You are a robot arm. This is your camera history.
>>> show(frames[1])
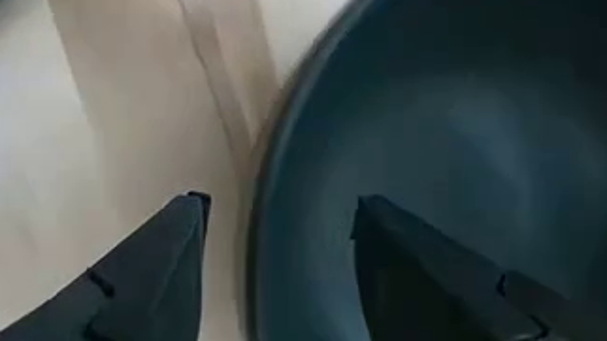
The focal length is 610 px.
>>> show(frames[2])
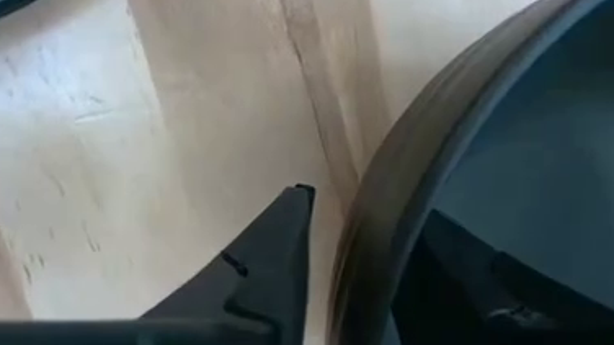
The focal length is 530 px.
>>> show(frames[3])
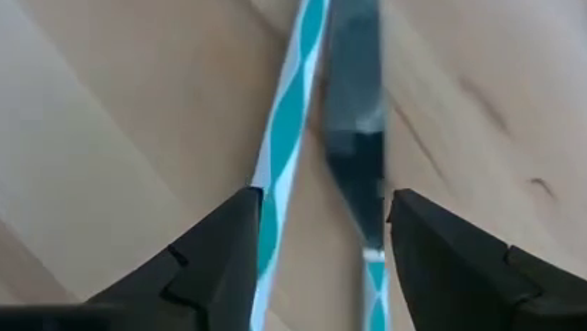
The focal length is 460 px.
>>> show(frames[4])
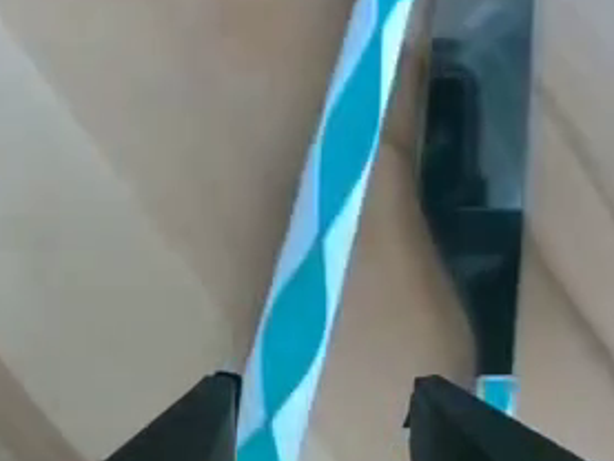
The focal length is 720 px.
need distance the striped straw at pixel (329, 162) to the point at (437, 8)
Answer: about 1.2 inches
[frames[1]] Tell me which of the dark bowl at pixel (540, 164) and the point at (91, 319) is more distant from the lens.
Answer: the dark bowl at pixel (540, 164)
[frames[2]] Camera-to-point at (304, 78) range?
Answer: about 5.4 inches
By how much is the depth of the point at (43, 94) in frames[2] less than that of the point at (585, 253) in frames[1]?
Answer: 3.1 inches
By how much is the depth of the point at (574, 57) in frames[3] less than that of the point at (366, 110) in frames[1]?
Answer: 1.1 inches
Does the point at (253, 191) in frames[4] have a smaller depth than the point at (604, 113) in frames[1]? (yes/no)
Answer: yes
